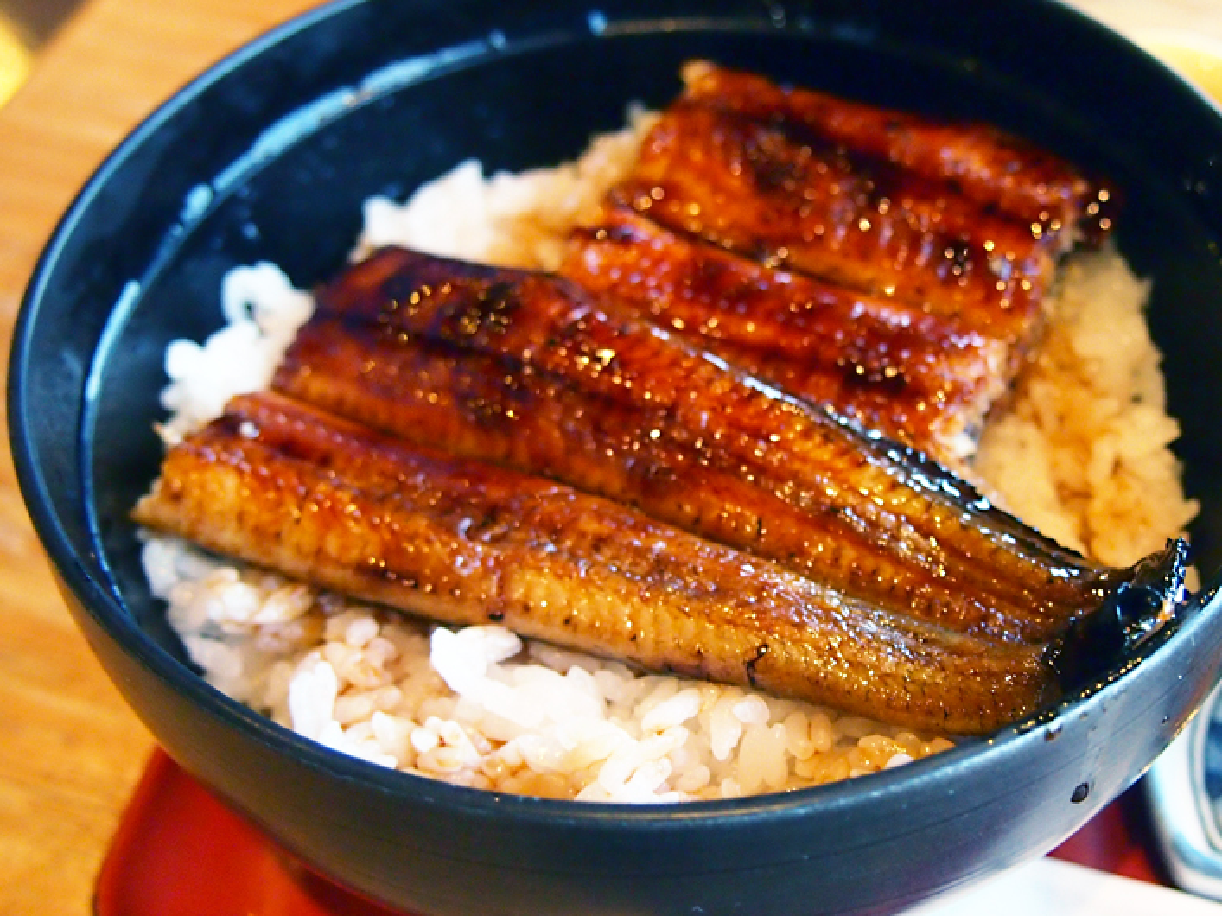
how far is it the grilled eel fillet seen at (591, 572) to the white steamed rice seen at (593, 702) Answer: 0.6 inches
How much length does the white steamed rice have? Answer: 5.2 inches
